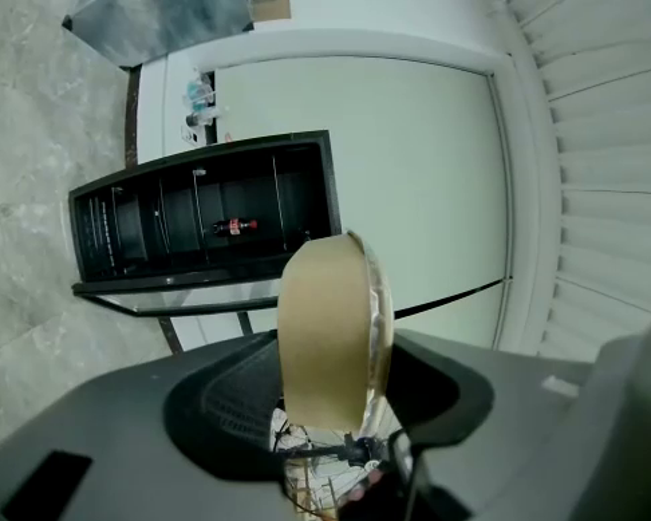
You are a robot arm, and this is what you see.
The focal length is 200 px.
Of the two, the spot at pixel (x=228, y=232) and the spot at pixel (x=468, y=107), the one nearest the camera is the spot at pixel (x=228, y=232).
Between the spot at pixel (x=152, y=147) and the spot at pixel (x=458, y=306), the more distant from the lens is the spot at pixel (x=458, y=306).
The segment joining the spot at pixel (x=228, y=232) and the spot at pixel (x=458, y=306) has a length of 1734 millimetres.
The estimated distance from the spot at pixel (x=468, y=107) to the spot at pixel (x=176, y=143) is 1963 millimetres.
